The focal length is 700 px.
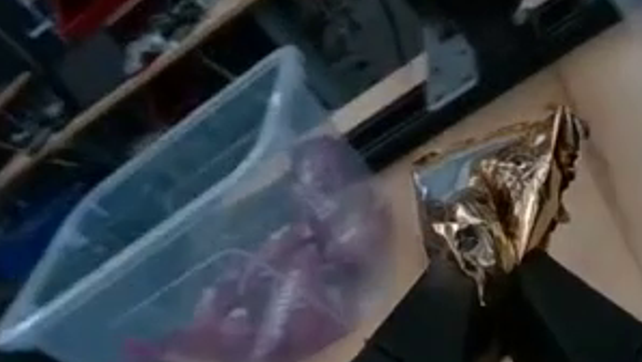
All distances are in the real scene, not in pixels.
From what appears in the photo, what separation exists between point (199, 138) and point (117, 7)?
123.39 inches

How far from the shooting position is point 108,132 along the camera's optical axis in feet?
9.930

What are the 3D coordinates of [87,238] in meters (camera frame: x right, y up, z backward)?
(-0.189, -0.047, -0.606)

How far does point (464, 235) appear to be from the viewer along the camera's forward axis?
0.321 feet

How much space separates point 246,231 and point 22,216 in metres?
3.200

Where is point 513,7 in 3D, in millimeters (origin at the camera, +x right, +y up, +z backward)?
(159, 143, -554)

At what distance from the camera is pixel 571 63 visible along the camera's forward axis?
0.531 metres

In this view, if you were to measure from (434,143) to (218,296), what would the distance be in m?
0.231

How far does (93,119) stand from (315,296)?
99.17 inches

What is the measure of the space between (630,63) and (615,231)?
162 millimetres

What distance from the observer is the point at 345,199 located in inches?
19.60

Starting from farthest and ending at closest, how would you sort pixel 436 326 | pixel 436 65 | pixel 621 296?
pixel 436 65 > pixel 621 296 > pixel 436 326

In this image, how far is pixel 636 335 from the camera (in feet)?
0.234

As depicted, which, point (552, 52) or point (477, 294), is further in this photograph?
point (552, 52)

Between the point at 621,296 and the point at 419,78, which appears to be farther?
the point at 419,78

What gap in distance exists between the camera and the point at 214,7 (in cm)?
265.2

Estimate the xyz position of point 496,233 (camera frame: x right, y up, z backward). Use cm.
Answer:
(2.5, -0.8, -9.8)

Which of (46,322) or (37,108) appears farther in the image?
(37,108)

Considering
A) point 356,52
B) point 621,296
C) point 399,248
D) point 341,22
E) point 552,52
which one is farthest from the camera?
point 341,22

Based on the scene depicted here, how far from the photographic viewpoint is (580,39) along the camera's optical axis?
0.544 meters

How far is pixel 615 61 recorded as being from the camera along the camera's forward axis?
492mm

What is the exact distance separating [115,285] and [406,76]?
0.372 metres

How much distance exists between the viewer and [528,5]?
571 millimetres
